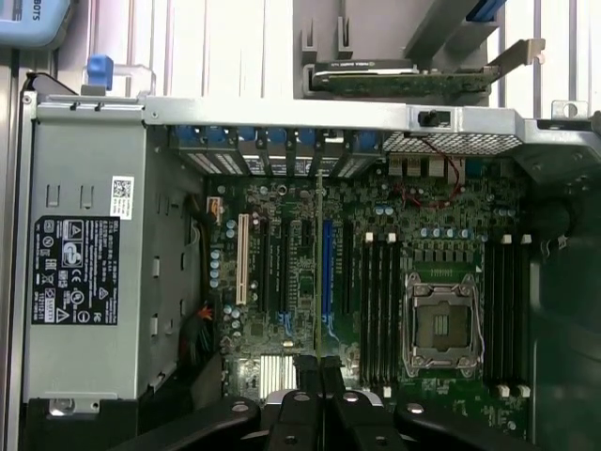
Prompt: What is the depth value of point (402, 207)? Answer in a sentence.
Response: That's 14.5 inches.

Prompt: What is the depth value of point (522, 431)? Answer in a sentence.
Response: That's 14.4 inches.

Prompt: What is the depth value of point (488, 268)? Answer in a sentence.
Response: That's 14.5 inches.

Prompt: What is the depth value of point (296, 182)? Answer in a sentence.
Response: That's 14.5 inches.

Prompt: What is the depth value of point (250, 350)? Answer in a sentence.
Response: That's 14.2 inches.

Prompt: What is the depth value of point (392, 424)? Answer in a sentence.
Response: That's 3.6 inches.

Prompt: If you stretched a string from point (402, 207) straight to point (488, 268), how long would it be? Tell me briefly.
Response: Looks like 4.2 inches.

